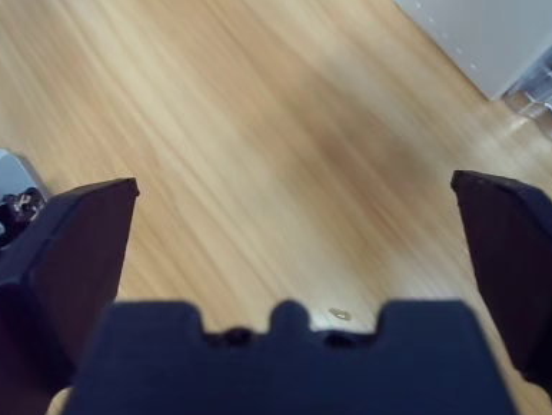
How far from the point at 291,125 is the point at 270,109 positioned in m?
0.018

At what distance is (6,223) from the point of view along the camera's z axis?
28.9 centimetres

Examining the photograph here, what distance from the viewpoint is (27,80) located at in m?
0.328

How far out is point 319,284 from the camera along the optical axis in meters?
0.274

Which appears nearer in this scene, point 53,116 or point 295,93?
point 295,93

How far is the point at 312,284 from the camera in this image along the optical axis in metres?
0.275

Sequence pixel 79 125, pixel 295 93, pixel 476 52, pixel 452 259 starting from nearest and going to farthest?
pixel 476 52 < pixel 452 259 < pixel 295 93 < pixel 79 125

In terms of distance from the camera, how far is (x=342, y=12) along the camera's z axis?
27.7 centimetres

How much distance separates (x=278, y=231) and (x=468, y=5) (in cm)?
16.6

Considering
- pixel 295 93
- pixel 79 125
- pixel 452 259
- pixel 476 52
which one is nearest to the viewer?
pixel 476 52

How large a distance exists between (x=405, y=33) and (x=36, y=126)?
274 millimetres

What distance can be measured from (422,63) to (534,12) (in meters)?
0.105

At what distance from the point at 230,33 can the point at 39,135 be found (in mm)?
164

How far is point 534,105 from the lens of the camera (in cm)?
24.0

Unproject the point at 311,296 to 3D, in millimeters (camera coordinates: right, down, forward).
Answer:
(23, 58, 275)

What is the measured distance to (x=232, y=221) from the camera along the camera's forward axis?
0.947ft

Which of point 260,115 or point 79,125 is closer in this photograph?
point 260,115

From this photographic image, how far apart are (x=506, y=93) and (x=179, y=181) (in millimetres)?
214

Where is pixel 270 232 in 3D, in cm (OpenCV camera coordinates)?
(-0.3, 1.7, 28.2)

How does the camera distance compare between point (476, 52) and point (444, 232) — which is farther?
point (444, 232)

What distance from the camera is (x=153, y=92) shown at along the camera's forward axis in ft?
0.999

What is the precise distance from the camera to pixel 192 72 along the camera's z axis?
0.979 feet

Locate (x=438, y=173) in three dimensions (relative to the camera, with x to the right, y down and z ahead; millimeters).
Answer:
(101, -21, 260)
